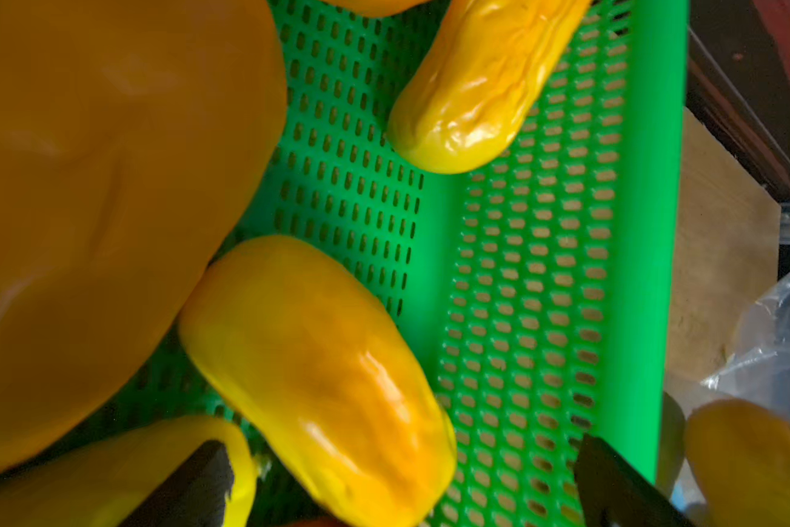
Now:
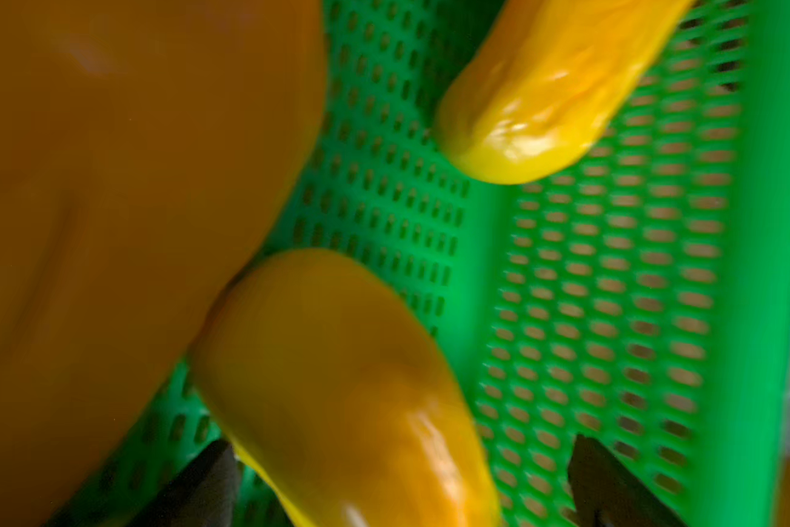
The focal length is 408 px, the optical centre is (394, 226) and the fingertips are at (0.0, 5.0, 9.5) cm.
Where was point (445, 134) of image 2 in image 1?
[396, 135]
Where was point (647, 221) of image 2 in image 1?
[563, 196]
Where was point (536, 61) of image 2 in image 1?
[460, 71]
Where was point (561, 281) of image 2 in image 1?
[501, 252]
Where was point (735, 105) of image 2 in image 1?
[626, 95]
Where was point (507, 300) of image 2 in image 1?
[461, 272]
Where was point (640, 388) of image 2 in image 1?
[560, 349]
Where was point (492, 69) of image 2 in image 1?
[429, 80]
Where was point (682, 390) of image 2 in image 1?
[590, 347]
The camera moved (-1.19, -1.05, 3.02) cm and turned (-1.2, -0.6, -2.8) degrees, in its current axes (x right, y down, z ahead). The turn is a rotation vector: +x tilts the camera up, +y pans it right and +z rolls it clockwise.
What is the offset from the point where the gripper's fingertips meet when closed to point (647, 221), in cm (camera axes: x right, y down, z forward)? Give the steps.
Match in image 1: (563, 196)
Lens distortion: small
Corrected for the turn = (563, 196) rotated by (1.2, 0.6, 2.8) degrees = (570, 196)
Shift in x = 570 - 647 = -77 px
Pixels from centre = 570 - 394 = 176 px
Depth = (focal length * move right - pixels from centre * move ahead) / shift = (408 * (-1.19) - 176 * 3.02) / (-77) = (-485.52 - 531.52) / (-77) = -1017.04 / (-77) = 13.2 cm
Right of the camera = (x - centre x) * depth / focal length = (647 - 394) * 13.2 / 408 = 8.2 cm
Down from the camera = (y - centre y) * depth / focal length = (221 - 226) * 13.2 / 408 = -0.2 cm
Offset = (right, down, depth) - fingertips = (8.2, -0.2, 13.2) - (0.0, 5.0, 9.5) = (8.2, -5.2, 3.7) cm
Would closing now pinch that exact spot? no
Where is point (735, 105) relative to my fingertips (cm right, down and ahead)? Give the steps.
Match in image 1: (626, 95)
Lens distortion: small
Corrected for the turn = (626, 95) rotated by (1.2, 0.6, 2.8) degrees = (640, 96)
Shift in x = 640 - 735 = -95 px
Pixels from centre = 640 - 394 = 246 px
Depth = (focal length * move right - pixels from centre * move ahead) / shift = (408 * (-1.19) - 246 * 3.02) / (-95) = (-485.52 - 742.92) / (-95) = -1228.44 / (-95) = 12.9 cm
Right of the camera: about 10.8 cm
Down from the camera: about -3.6 cm
Offset = (right, down, depth) - fingertips = (10.8, -3.6, 12.9) - (0.0, 5.0, 9.5) = (10.8, -8.6, 3.4) cm
Would closing now pinch that exact spot? no
